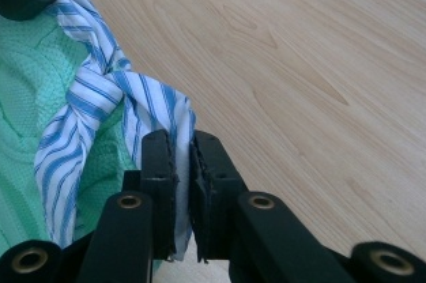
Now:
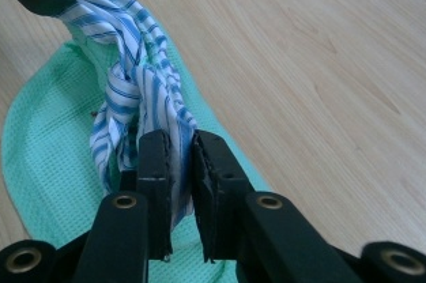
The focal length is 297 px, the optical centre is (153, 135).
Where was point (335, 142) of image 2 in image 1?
[275, 151]
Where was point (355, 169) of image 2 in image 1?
[297, 178]
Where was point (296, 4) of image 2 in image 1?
out of view
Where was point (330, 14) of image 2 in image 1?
[270, 2]
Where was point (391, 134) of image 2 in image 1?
[338, 129]
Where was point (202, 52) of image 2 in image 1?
hidden
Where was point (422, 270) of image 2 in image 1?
on the gripper
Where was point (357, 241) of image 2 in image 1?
hidden
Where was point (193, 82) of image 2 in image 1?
hidden
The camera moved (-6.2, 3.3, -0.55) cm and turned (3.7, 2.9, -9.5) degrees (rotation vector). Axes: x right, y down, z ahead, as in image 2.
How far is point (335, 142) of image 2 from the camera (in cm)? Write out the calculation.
Match in image 1: (275, 151)
Lens distortion: small
Corrected for the turn = (275, 151) rotated by (-3.7, -2.9, 9.5) degrees = (253, 188)
Disparity in x = 253 - 335 = -82 px
Pixels from centre = 253 - 153 = 100 px
Depth = (focal length * move right - pixels from centre * move ahead) / disparity = (297 * (-6.2) - 100 * (-0.55)) / (-82) = (-1841.4 - (-55)) / (-82) = -1786.4 / (-82) = 21.8 cm
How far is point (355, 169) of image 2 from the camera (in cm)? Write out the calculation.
Match in image 1: (297, 178)
Lens distortion: small
Corrected for the turn = (297, 178) rotated by (-3.7, -2.9, 9.5) degrees = (270, 218)
Disparity in x = 270 - 355 = -85 px
Pixels from centre = 270 - 153 = 117 px
Depth = (focal length * move right - pixels from centre * move ahead) / disparity = (297 * (-6.2) - 117 * (-0.55)) / (-85) = (-1841.4 - (-64.35)) / (-85) = -1777.05 / (-85) = 20.9 cm
